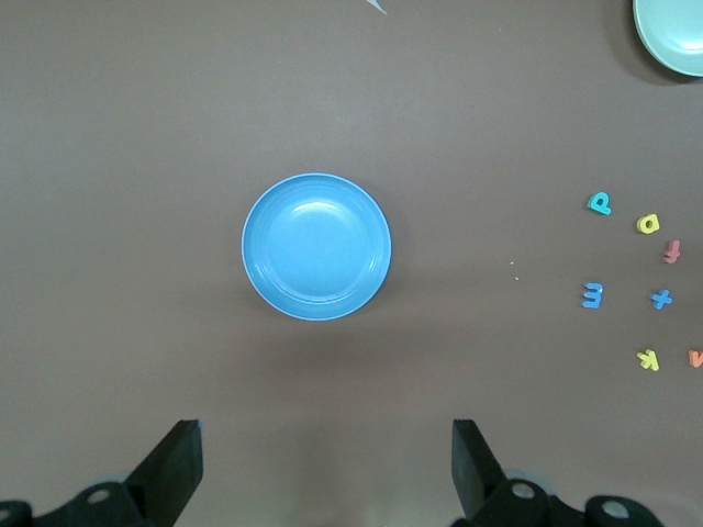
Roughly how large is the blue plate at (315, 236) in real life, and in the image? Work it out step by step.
True size: about 19.7 cm
Edges: (242, 247), (390, 247)
Size in pixels = 390 - 242 = 148 px
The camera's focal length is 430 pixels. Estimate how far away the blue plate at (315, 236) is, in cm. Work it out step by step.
Distance from the camera = focal length * true size / size in pixels = 430 * 19.7 / 148 = 57.2 cm
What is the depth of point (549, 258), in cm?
59.8
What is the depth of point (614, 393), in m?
0.64
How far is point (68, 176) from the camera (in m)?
0.56
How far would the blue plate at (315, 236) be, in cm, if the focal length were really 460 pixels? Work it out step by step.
Distance from the camera = focal length * true size / size in pixels = 460 * 19.7 / 148 = 61.2 cm
